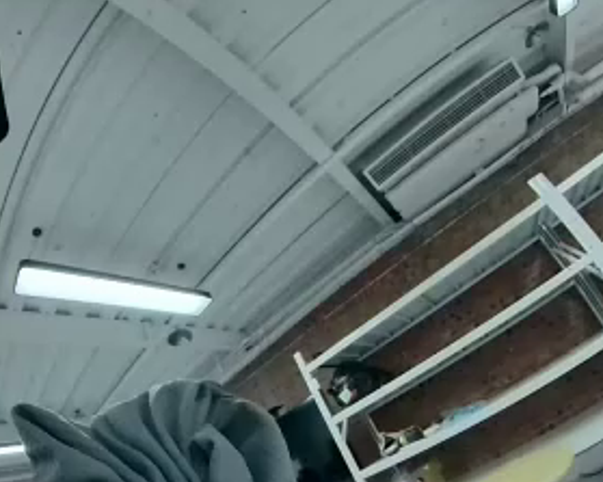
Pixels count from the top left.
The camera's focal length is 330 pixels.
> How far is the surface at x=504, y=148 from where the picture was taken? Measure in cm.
245.2
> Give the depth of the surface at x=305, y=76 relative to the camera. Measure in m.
1.847
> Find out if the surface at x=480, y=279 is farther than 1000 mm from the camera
Yes
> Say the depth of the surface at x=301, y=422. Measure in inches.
97.9
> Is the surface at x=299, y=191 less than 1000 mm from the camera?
No
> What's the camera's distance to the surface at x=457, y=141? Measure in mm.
2233
